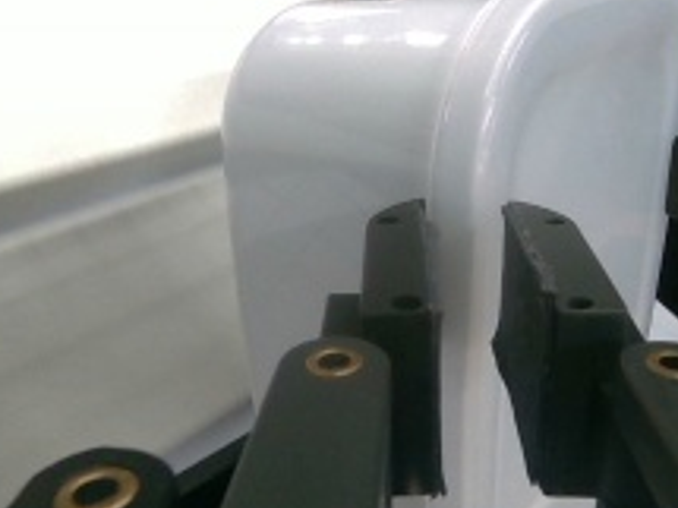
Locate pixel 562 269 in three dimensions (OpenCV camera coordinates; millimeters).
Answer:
(29, 2, 87)

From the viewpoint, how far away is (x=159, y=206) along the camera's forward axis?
420 mm

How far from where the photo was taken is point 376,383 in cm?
7.0

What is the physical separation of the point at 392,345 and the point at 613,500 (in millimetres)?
31

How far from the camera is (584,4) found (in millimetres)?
140

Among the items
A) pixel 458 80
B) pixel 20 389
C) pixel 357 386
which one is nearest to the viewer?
pixel 357 386

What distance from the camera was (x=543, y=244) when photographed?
96 millimetres

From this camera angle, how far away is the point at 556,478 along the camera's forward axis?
0.270 ft

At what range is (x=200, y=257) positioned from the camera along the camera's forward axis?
403 mm

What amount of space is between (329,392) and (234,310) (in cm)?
31.9

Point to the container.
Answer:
(540, 121)

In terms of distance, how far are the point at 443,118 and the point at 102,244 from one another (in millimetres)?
303

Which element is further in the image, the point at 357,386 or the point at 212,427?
the point at 212,427

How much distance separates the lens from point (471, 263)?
123 millimetres

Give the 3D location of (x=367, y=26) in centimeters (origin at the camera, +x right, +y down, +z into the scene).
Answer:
(0.6, -4.7, 14.5)

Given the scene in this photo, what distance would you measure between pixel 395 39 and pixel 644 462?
0.10 meters

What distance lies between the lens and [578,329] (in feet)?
0.25

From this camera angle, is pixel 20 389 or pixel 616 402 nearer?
pixel 616 402
